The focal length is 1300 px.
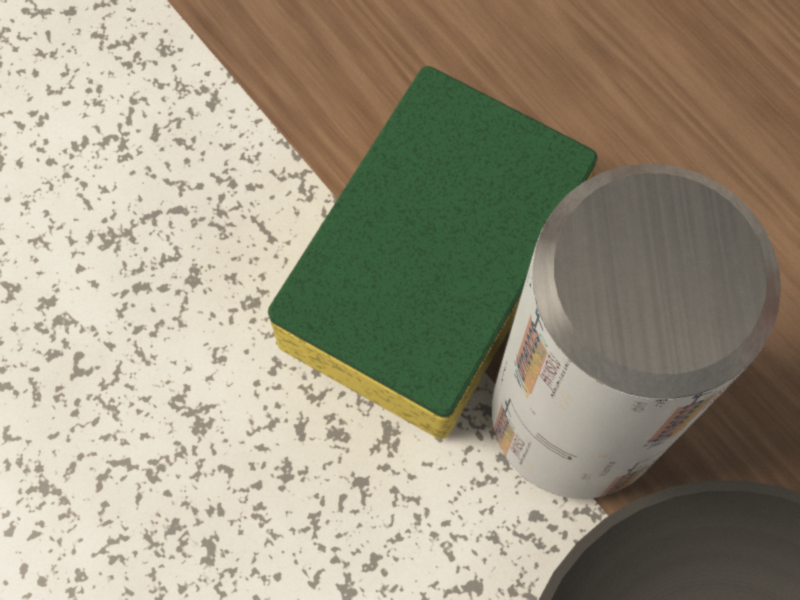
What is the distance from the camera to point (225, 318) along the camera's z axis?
0.411m

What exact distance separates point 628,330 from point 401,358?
0.111 m

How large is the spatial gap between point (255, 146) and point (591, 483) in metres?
0.158

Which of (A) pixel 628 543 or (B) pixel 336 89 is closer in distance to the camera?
(A) pixel 628 543

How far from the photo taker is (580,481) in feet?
1.191

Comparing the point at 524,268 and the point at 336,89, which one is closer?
the point at 524,268

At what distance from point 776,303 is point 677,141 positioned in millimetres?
165

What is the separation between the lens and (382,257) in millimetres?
379

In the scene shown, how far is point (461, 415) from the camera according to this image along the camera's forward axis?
402mm

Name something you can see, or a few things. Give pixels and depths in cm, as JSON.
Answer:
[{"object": "can", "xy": [630, 325], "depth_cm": 27.0}]

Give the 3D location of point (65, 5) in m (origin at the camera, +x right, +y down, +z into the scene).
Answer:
(-0.115, -0.101, 0.446)

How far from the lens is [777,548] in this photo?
377 mm

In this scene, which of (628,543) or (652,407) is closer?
(652,407)

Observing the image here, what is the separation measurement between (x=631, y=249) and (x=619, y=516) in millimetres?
116

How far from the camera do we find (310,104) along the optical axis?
0.434 metres

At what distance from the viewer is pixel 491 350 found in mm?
385

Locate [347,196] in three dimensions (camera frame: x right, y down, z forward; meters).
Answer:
(-0.016, -0.031, 0.385)

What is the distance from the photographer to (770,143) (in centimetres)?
43.0
